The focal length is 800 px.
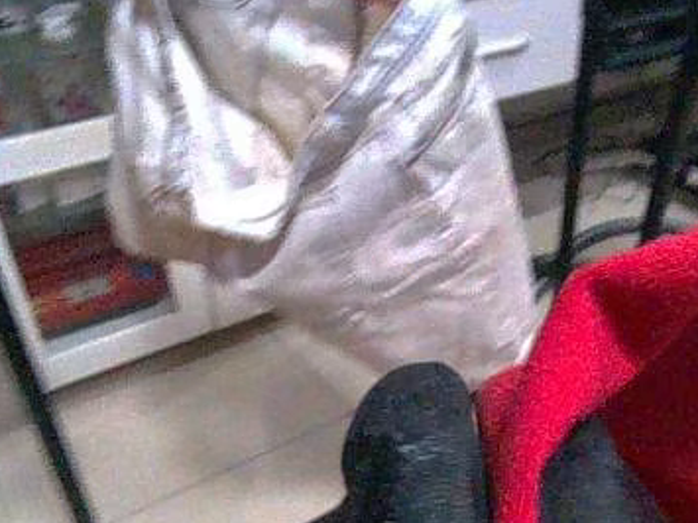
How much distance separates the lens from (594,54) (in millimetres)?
929

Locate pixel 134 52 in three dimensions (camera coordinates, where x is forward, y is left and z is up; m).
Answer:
(0.733, 0.185, 0.181)

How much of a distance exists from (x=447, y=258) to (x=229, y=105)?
256mm

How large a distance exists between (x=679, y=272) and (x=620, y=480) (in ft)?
0.063

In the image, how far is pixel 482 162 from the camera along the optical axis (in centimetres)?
74.7

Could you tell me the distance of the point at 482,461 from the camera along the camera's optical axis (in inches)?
2.74

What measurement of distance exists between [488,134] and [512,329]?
0.697 ft

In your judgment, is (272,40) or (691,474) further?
(272,40)

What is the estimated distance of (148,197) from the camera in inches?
29.45

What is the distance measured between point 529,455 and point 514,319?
0.781 meters

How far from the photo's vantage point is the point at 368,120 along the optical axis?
27.40 inches

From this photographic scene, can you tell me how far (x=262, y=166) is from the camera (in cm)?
79.2

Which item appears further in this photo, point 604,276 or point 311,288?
point 311,288

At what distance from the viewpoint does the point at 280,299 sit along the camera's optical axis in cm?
77.2

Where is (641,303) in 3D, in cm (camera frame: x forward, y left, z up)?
(7.1, -2.7, -0.4)

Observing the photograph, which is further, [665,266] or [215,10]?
[215,10]

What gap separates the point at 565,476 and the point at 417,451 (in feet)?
0.042

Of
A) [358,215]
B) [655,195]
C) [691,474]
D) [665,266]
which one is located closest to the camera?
[665,266]

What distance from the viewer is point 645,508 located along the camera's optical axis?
0.063 m

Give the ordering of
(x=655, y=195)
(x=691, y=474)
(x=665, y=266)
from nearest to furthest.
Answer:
(x=665, y=266)
(x=691, y=474)
(x=655, y=195)

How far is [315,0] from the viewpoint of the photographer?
0.733 metres

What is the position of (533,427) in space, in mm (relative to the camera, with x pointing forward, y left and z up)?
(69, -16, -15)
